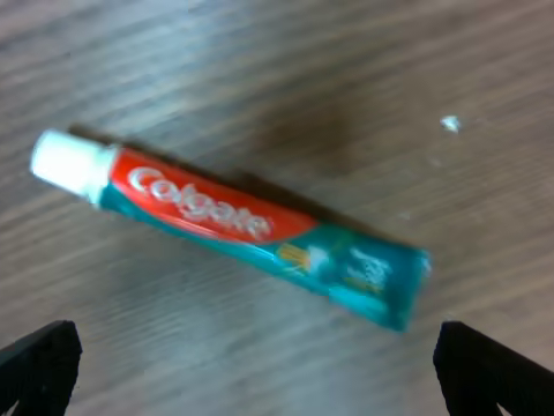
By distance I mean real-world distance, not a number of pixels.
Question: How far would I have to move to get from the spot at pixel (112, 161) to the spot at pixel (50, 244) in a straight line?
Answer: 5.1 centimetres

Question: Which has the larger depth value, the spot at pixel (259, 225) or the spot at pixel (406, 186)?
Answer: the spot at pixel (406, 186)

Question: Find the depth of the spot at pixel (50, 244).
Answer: 13.6 centimetres

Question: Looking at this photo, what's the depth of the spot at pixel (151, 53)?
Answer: 12.0 centimetres

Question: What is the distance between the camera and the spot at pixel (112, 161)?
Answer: 11.2 centimetres

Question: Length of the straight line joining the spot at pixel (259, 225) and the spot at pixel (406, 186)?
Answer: 6.1 centimetres

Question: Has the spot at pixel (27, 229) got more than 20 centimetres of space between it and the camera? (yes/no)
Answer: no

